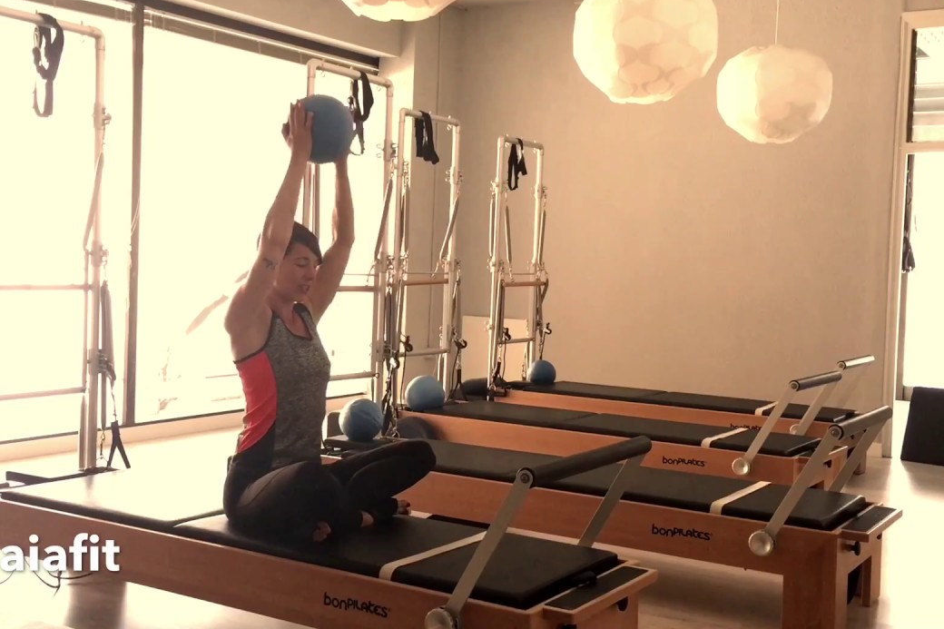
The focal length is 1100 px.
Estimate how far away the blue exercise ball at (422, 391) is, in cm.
528.1
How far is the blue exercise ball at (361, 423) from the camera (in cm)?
439.5
